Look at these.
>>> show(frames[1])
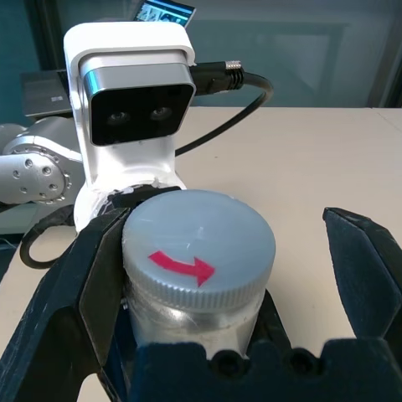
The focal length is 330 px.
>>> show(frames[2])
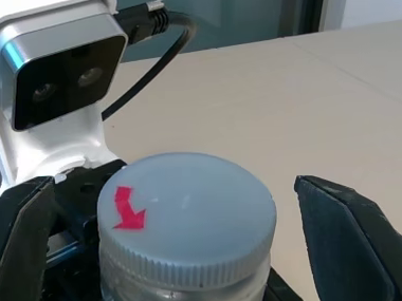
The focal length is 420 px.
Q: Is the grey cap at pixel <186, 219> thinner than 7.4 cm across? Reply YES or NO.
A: YES
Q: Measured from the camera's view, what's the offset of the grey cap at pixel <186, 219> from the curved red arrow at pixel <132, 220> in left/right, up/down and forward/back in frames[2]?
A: right: 1.6 cm / up: 0.1 cm / back: 0.2 cm
